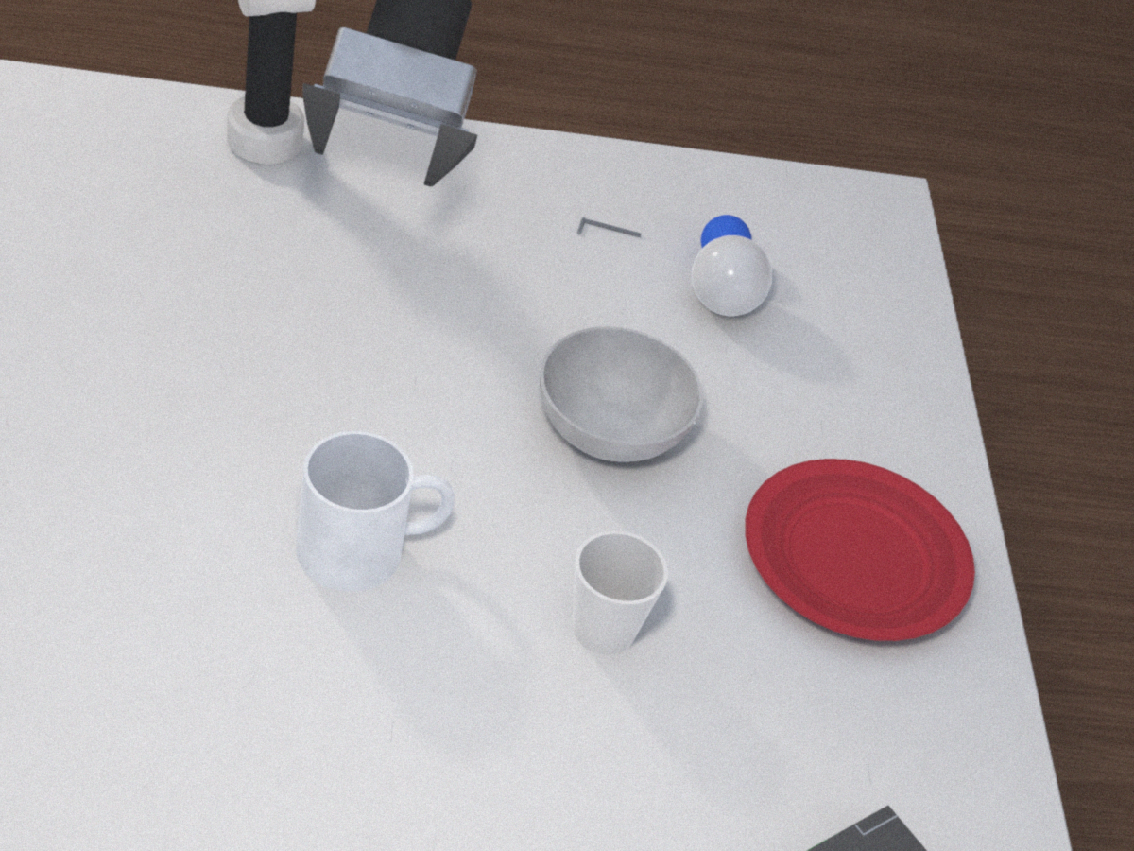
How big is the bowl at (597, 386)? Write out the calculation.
Actual size ≈ 13.6 cm
Endpoints: (541, 368), (696, 420)
Size in pixels = √((696 − 541)² + (420 − 368)²) = 163 px
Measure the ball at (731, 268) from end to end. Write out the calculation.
Actual size ≈ 7.0 cm
Endpoints: (731, 235), (731, 315)
Size in pixels = 315 − 235 = 80 px
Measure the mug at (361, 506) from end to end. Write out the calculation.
Actual size ≈ 11.8 cm
Endpoints: (311, 577), (402, 451)
Size in pixels = √((402 − 311)² + (577 − 451)²) = 155 px
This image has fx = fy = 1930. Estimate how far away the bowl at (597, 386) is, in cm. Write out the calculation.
Distance = focal length × actual size ÷ size in pixels = 1930 × 13.6 ÷ 163 = 161.0 cm
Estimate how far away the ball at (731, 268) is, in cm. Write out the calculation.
Distance = focal length × actual size ÷ size in pixels = 1930 × 7.0 ÷ 80 = 168.9 cm
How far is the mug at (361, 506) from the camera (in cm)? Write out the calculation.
Distance = focal length × actual size ÷ size in pixels = 1930 × 11.8 ÷ 155 = 146.9 cm
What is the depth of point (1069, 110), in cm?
325.5
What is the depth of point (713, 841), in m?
1.360
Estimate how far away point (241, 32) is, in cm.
302.2
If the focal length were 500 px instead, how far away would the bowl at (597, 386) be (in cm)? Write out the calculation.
Distance = focal length × actual size ÷ size in pixels = 500 × 13.6 ÷ 163 = 41.7 cm
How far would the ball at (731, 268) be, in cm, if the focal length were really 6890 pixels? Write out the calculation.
Distance = focal length × actual size ÷ size in pixels = 6890 × 7.0 ÷ 80 = 602.9 cm
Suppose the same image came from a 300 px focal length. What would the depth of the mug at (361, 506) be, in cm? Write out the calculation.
Distance = focal length × actual size ÷ size in pixels = 300 × 11.8 ÷ 155 = 22.8 cm
